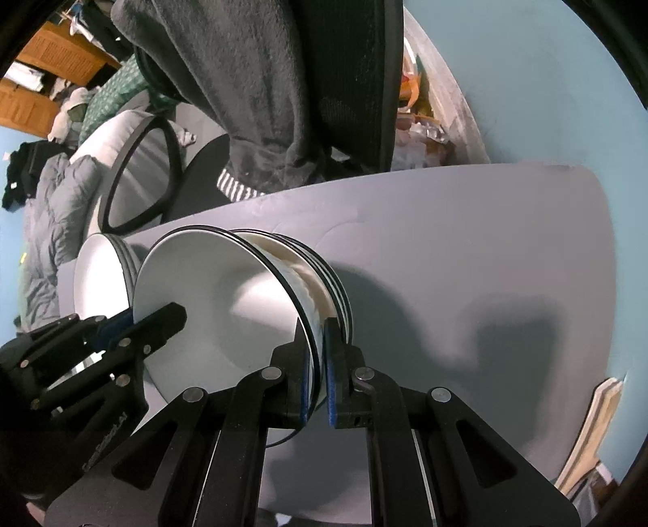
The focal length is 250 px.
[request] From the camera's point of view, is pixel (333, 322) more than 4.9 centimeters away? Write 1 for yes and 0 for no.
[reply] 1
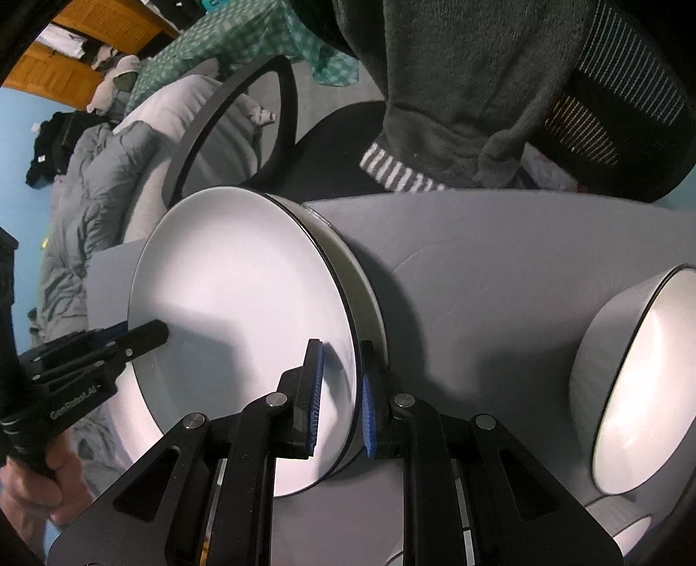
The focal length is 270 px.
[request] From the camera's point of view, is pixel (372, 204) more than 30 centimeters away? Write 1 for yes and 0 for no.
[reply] 0
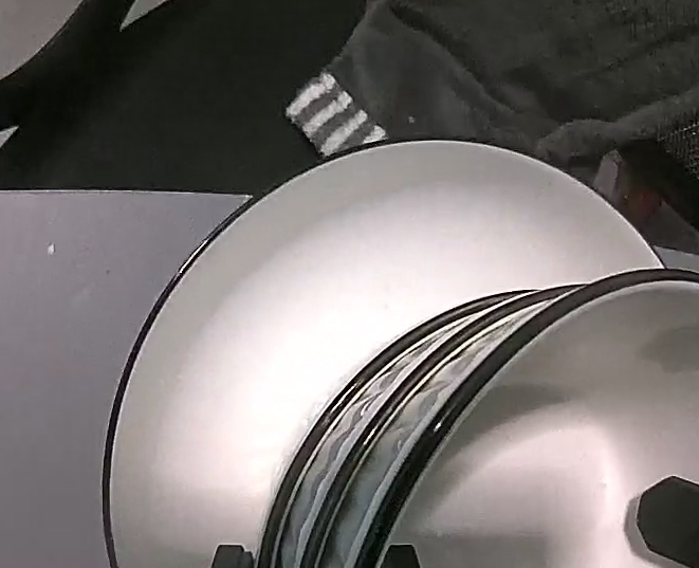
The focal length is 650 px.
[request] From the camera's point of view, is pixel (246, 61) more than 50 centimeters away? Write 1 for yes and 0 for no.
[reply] 0
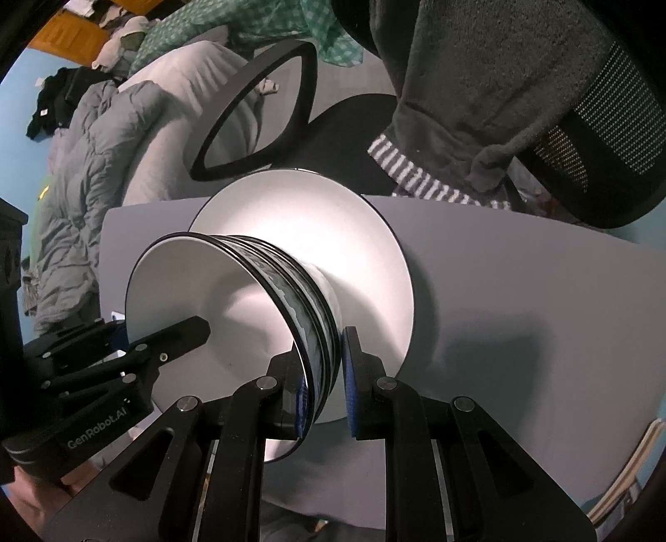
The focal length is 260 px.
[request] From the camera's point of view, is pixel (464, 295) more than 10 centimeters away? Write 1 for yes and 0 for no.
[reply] 1
